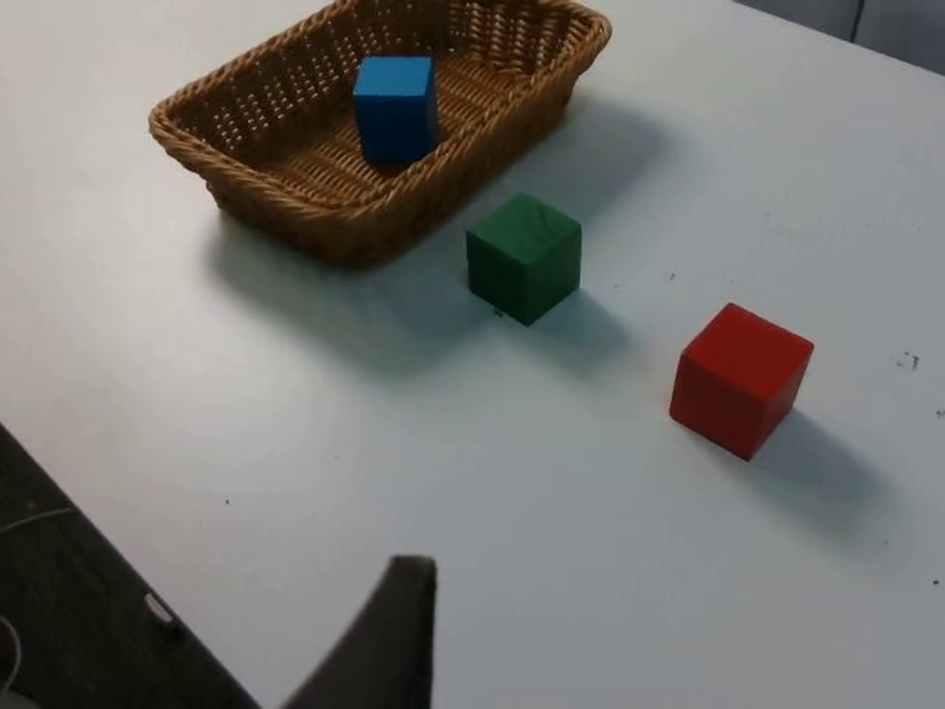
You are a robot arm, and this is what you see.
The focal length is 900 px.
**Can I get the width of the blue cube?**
Around 0.055 m.

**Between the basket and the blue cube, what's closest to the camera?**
The basket.

